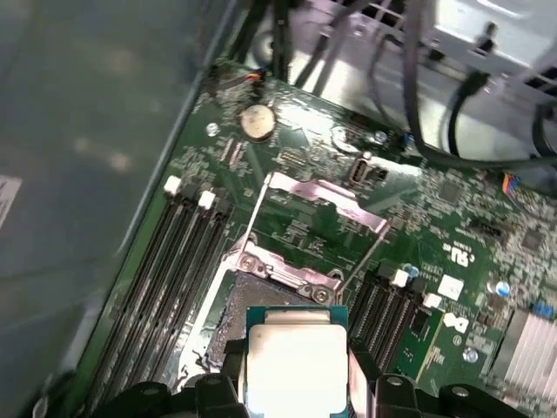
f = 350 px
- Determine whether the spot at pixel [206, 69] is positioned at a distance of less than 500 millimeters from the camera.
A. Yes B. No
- A
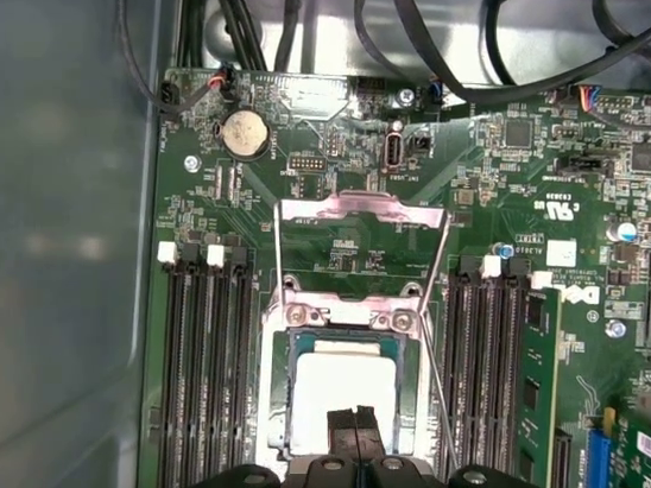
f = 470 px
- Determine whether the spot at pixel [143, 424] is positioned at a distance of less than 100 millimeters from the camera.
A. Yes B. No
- B
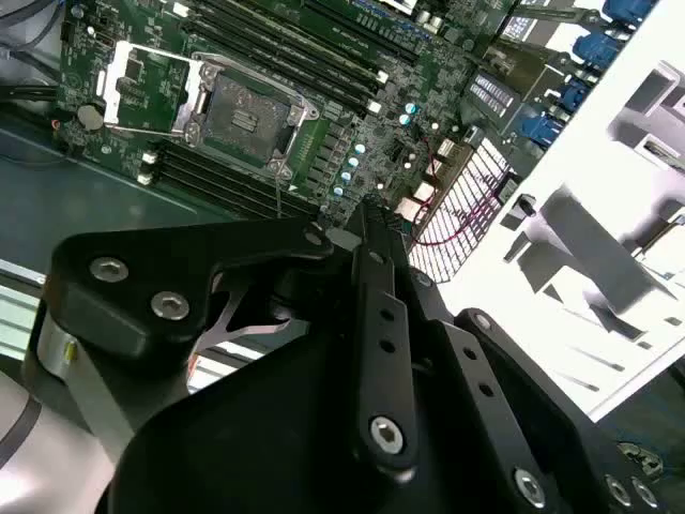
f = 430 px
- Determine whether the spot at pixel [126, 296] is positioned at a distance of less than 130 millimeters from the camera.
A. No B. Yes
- B
